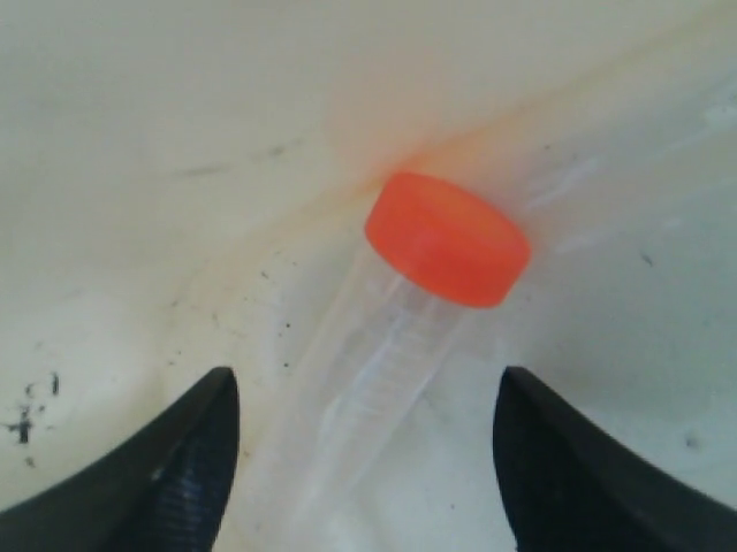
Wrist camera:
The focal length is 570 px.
| range to the orange-red cap | 11.0 cm |
| the point at 172,312 distance from lens | 14.6 cm |
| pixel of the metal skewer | Not found |
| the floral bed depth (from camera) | Floral bed not found |
| d(the point at 616,121, the point at 661,221) | 2.3 cm |
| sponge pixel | Not found |
